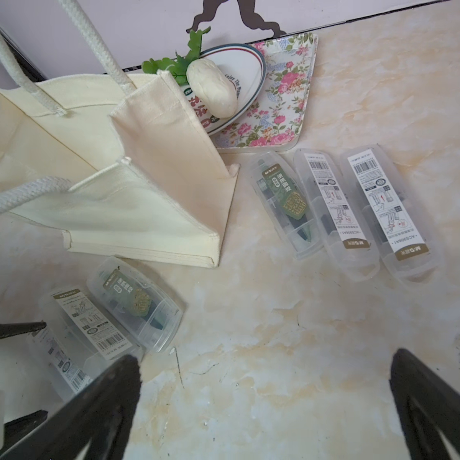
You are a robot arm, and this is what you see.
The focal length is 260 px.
The plate at (240, 59) or the canvas bag at (145, 133): which is farther from the fingertips of the gripper? The plate.
What horizontal direction, left or right, takes the canvas bag at (145, 133) to the floral tray at (268, 128) in this picture? Right.
would the canvas bag at (145, 133) travel farther from the camera or closer to it on its way to the floral tray at (268, 128)? Farther.
